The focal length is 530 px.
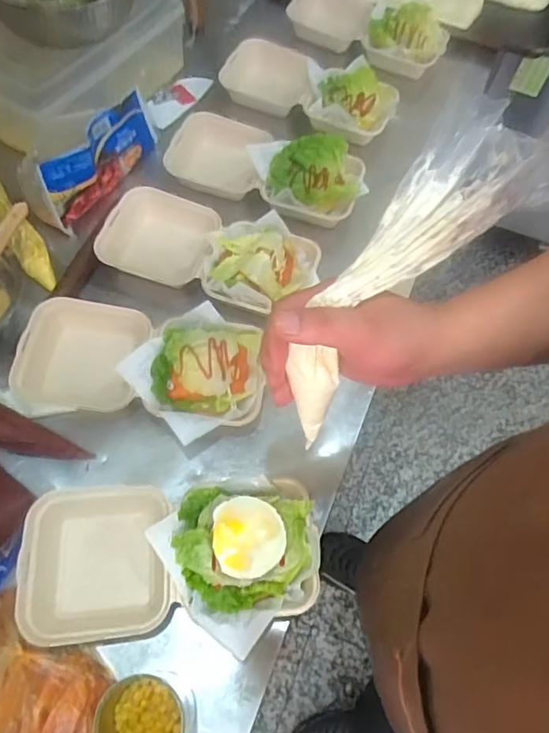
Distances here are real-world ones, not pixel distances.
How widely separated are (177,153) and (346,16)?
543 mm

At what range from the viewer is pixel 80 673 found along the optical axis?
1.617 feet

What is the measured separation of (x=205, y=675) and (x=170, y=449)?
0.818 ft

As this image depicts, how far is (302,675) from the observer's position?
1235 mm

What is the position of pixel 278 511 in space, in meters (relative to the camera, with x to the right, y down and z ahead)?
(0.005, 0.157, 0.572)

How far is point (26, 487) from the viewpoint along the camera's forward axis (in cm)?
61.3

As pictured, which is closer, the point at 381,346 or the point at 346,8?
the point at 381,346

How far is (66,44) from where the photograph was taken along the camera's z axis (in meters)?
0.839

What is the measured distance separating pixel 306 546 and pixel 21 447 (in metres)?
0.348

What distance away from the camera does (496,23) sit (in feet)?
3.602

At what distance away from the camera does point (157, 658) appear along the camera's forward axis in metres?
0.560

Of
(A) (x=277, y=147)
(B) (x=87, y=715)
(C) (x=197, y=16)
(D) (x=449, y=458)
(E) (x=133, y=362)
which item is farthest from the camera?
(D) (x=449, y=458)

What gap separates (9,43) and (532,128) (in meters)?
1.355

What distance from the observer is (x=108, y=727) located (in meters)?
0.490

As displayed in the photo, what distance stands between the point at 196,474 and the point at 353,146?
0.599 meters

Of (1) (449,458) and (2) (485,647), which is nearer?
(2) (485,647)

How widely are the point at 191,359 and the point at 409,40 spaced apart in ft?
2.605

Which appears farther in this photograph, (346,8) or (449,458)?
(449,458)

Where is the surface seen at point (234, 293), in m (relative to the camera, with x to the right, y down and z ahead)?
(-0.053, -0.097, 0.703)

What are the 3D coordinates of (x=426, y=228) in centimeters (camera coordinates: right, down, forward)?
(10.5, -9.6, 36.7)

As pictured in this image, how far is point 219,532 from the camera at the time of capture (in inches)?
21.31

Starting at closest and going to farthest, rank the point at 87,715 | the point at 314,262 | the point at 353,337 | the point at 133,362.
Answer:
the point at 353,337 → the point at 87,715 → the point at 133,362 → the point at 314,262

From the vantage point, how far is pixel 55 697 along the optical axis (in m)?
0.477
